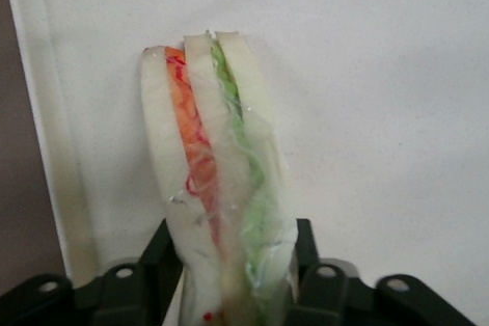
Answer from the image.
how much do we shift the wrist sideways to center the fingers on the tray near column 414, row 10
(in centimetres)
9.1 to the right
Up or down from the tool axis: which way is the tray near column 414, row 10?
up
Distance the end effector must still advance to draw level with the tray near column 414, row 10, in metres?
0.070
